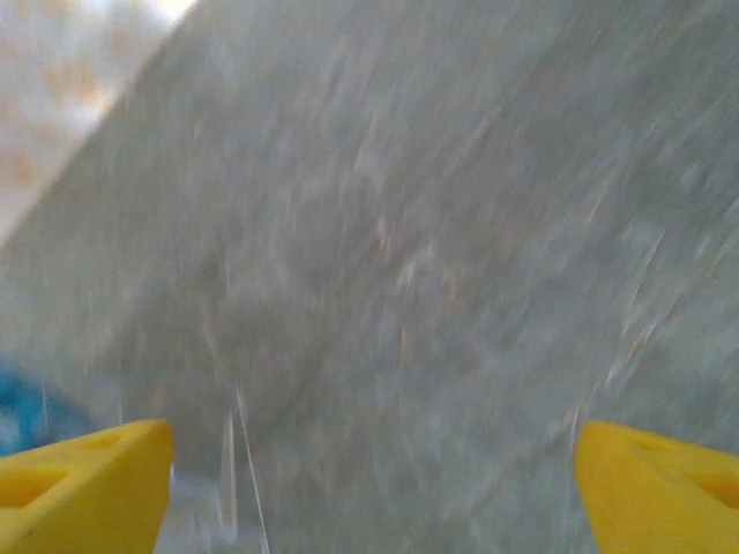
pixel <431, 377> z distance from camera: 19 centimeters.
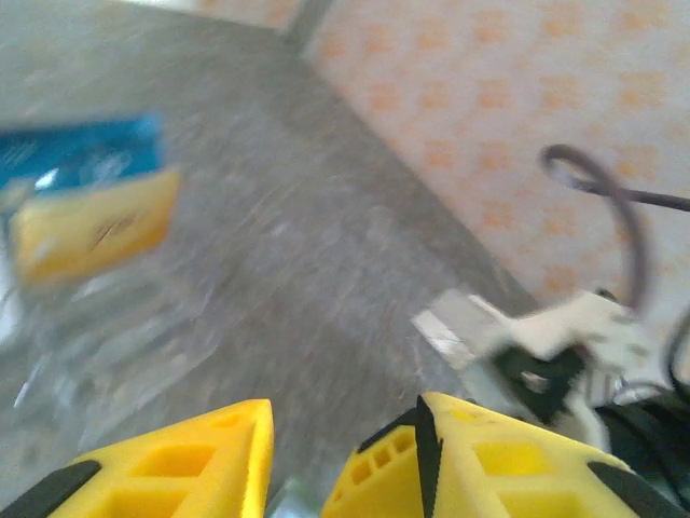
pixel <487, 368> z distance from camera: 14 centimeters.
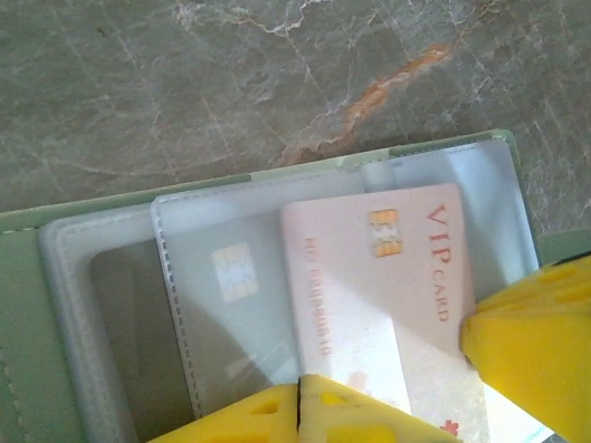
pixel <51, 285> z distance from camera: 8 centimeters.
